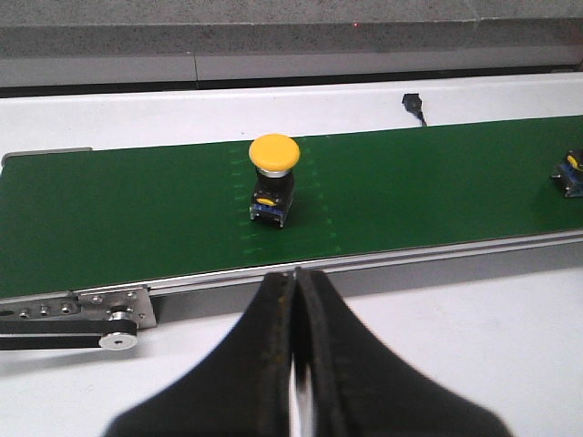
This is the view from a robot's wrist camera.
Can the hand, opened 2.2 inches, get around the yellow button seen at column 274, row 152?
Answer: Yes
For this image, determine the depth of the small black connector. Give it in inches. Digits only.
Answer: 23.7
Now find how far the yellow button seen at column 274, row 152 is from the small black connector seen at column 412, row 100. Give it in inches. Digits only.
Answer: 13.5
